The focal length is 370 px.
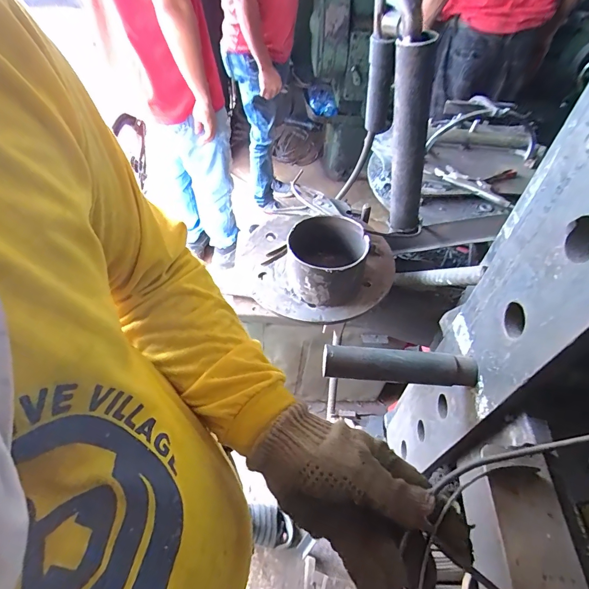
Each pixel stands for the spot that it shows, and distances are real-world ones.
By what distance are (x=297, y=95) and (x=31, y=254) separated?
7.662ft

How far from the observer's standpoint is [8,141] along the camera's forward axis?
154 millimetres

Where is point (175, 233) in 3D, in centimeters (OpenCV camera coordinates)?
(-10.8, -5.5, 33.8)

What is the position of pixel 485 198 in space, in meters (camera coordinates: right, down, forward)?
(0.391, -0.197, 0.759)

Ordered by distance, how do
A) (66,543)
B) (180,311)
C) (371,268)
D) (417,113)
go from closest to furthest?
(66,543), (180,311), (417,113), (371,268)

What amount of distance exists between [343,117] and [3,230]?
2086 millimetres

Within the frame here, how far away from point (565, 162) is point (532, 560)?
0.919ft

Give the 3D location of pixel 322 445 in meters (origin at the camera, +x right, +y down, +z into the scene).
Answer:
(0.021, 0.113, 0.278)

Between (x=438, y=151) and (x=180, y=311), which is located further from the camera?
(x=438, y=151)

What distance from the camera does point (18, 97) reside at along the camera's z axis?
0.527ft

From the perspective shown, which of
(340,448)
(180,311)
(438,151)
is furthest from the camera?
(438,151)

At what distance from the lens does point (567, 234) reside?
10.41 inches

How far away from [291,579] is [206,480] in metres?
0.98

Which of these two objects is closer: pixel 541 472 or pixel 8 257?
pixel 8 257

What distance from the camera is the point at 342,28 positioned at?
1.46 meters

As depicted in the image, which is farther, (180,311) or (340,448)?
(180,311)

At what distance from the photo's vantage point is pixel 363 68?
159.4cm

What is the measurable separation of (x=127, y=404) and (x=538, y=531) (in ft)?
0.96

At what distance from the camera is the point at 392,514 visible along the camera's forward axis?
10.17 inches

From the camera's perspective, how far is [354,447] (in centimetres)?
27.8

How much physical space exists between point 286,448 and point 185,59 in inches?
42.31

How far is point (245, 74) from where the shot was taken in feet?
4.86

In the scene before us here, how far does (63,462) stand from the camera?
0.17 metres
